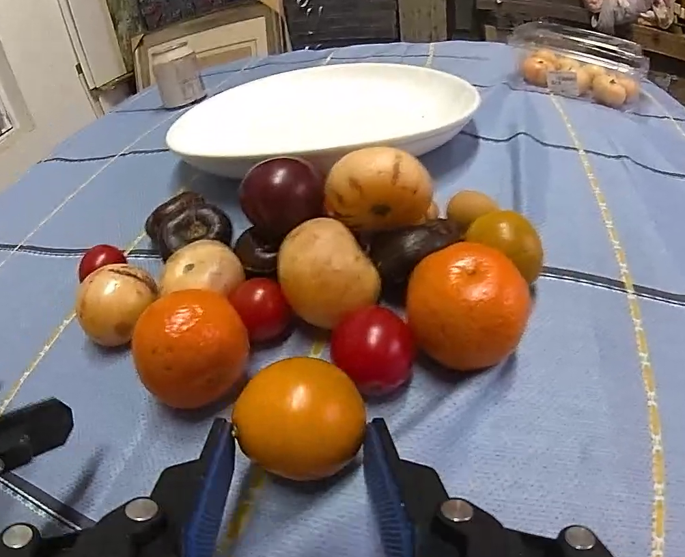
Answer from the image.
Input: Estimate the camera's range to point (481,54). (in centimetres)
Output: 54.6 centimetres
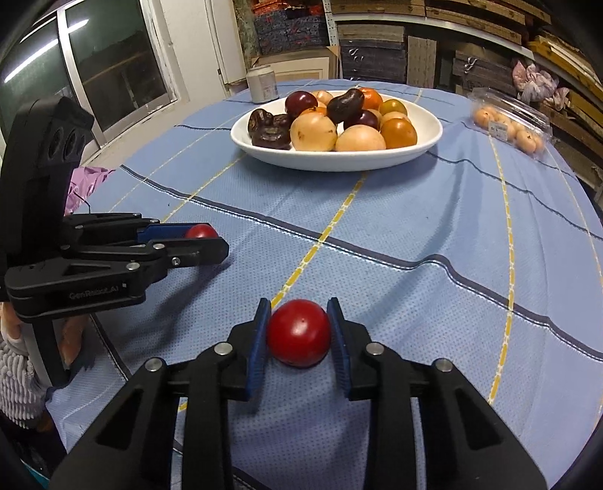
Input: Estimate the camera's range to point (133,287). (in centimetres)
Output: 8.3 centimetres
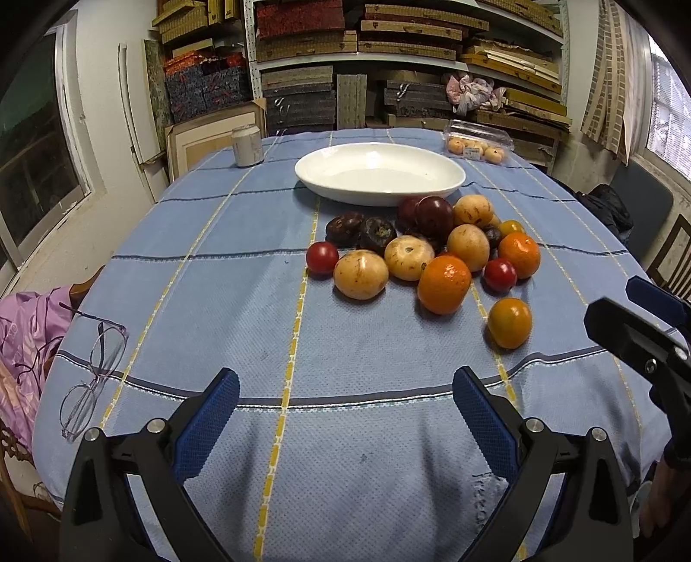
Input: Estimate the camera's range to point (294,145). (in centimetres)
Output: 57.9 centimetres
